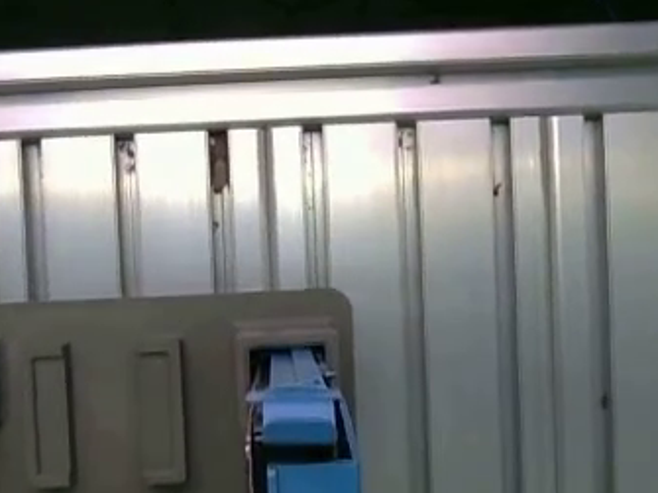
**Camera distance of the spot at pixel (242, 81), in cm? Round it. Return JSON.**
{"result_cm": 33}

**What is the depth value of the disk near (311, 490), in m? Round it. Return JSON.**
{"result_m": 0.17}

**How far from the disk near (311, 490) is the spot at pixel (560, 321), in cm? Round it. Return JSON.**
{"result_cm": 20}

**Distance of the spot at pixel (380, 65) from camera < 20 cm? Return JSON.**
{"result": false}

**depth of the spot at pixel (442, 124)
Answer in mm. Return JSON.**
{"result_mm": 339}

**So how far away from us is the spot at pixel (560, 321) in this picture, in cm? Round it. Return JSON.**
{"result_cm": 34}

